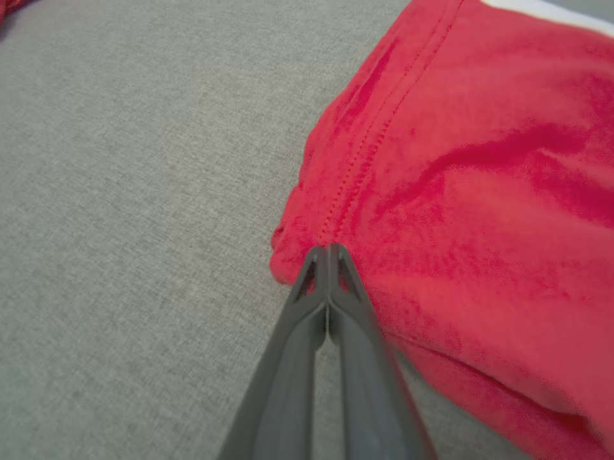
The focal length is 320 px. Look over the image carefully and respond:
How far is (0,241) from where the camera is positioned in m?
0.161

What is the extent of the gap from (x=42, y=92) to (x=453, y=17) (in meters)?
0.258

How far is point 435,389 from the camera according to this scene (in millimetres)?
103

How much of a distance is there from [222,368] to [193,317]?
24 millimetres

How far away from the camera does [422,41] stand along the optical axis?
0.134 meters

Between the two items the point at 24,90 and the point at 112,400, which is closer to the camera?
the point at 112,400

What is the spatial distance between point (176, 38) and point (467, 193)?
0.731 feet

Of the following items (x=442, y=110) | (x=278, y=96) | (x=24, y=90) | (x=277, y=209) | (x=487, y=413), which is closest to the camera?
(x=487, y=413)

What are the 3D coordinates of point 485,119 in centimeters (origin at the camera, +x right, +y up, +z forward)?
(6.5, 4.0, 11.3)

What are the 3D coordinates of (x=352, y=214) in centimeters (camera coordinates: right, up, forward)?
(1.7, 0.5, 11.4)

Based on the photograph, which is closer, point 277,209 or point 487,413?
point 487,413

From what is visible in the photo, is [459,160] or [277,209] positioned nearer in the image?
[459,160]

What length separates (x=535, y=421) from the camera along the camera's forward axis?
92 millimetres

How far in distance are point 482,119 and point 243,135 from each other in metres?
0.112

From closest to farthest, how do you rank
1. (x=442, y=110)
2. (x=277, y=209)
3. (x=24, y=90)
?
(x=442, y=110) → (x=277, y=209) → (x=24, y=90)

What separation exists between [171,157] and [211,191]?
35 millimetres

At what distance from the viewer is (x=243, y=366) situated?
0.383ft

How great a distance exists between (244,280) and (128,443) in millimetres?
71

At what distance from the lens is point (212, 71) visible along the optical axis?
19.7 cm

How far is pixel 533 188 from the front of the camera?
0.111m

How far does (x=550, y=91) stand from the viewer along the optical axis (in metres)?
0.112

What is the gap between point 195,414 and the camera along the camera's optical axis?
0.371 feet

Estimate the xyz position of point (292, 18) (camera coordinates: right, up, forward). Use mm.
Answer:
(-10, 148, 219)
